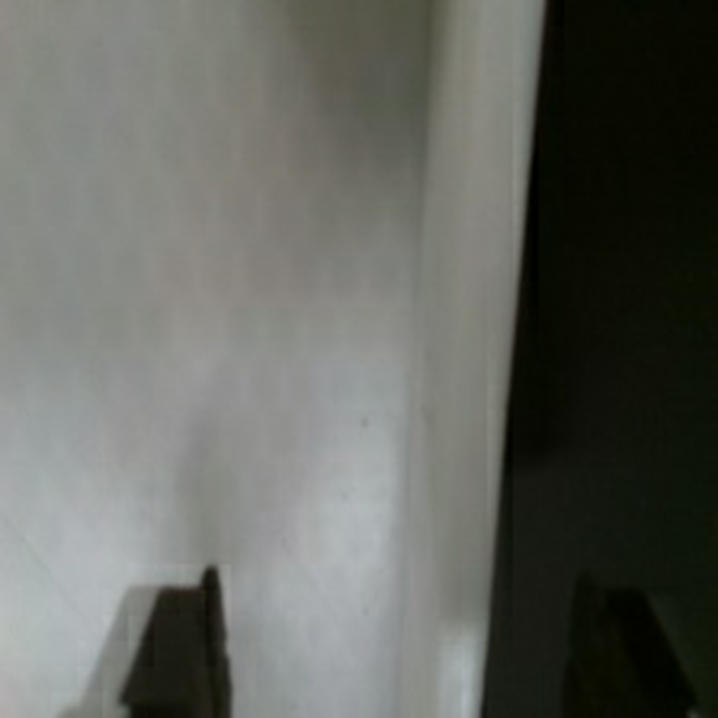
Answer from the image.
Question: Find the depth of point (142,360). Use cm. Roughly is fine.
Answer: 9

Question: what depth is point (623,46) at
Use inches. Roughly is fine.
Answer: 4

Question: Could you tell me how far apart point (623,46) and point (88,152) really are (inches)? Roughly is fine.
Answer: 4

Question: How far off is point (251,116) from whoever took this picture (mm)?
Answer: 87

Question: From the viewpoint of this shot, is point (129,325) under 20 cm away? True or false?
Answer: True.

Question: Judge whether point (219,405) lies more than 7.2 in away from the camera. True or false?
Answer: False.

